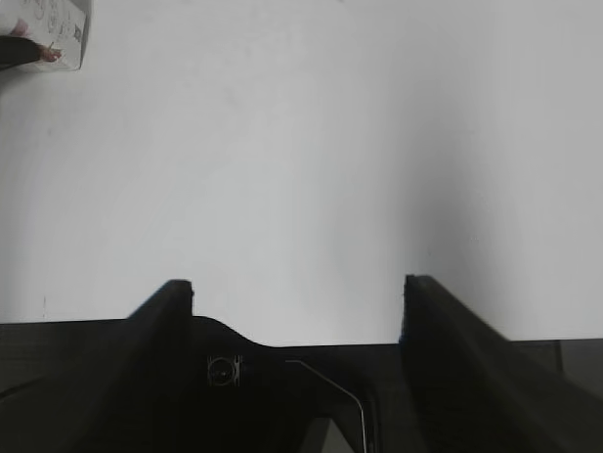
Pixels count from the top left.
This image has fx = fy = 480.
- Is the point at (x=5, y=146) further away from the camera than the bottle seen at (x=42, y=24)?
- Yes.
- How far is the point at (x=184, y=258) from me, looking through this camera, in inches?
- 14.6 in.
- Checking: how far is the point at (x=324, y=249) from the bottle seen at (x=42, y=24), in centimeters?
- 26.7 cm.
